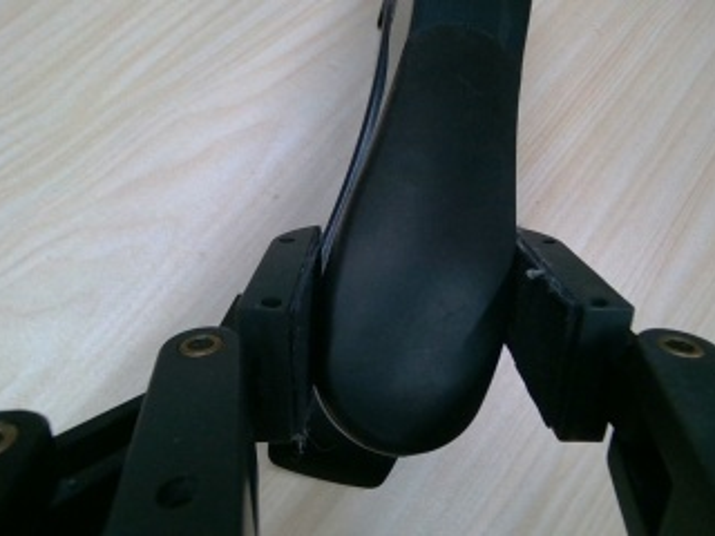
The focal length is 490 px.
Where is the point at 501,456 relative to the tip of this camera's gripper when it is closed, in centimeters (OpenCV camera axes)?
(3.6, 5.9, 5.5)

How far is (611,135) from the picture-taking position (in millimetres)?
225

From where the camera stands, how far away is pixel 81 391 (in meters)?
0.16

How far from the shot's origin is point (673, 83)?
0.797 feet

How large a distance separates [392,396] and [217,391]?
0.03 metres

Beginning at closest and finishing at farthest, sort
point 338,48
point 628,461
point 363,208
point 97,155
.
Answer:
point 628,461 → point 363,208 → point 97,155 → point 338,48

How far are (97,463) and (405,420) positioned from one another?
4.8 centimetres

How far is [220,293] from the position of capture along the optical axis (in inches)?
6.94

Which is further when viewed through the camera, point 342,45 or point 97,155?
point 342,45

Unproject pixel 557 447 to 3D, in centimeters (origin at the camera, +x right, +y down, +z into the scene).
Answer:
(7.2, 6.5, 17.2)

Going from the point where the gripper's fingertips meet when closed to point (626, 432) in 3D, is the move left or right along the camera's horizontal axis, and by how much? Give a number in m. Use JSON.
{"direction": "right", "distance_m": 0.027}

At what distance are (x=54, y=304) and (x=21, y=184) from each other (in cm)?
4.9

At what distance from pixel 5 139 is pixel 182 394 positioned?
0.17 meters

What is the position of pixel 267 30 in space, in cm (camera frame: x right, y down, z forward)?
(-4.0, -10.7, 21.8)

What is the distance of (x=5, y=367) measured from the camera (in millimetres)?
160

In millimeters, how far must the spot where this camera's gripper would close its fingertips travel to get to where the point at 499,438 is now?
86

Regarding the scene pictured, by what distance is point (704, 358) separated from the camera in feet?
0.23

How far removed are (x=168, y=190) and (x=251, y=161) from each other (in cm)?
3.3

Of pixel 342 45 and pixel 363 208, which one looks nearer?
pixel 363 208

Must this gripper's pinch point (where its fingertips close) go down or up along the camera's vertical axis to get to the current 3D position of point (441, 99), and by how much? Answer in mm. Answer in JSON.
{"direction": "up", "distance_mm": 48}

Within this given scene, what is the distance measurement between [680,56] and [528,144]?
0.381 feet

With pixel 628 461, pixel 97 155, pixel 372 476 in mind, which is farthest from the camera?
pixel 97 155

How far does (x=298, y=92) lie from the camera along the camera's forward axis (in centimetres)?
20.9

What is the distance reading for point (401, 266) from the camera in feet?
0.30

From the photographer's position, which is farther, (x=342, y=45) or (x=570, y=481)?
(x=342, y=45)

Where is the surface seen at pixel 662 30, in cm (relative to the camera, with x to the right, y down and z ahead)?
(16.6, -13.0, 25.5)

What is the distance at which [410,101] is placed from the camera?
0.11 meters
